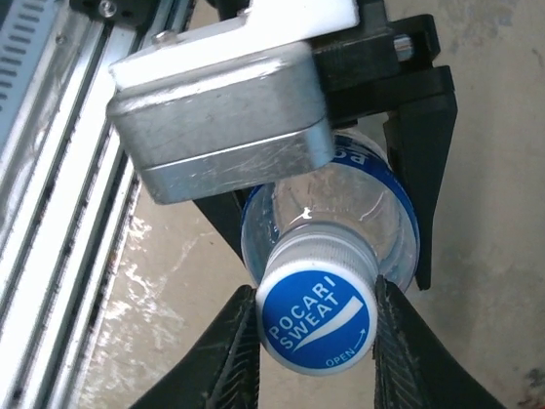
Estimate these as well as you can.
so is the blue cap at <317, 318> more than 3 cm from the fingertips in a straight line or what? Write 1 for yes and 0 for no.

0

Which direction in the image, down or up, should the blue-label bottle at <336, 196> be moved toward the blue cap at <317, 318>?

down

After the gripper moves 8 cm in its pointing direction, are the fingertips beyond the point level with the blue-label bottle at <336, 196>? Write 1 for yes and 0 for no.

1

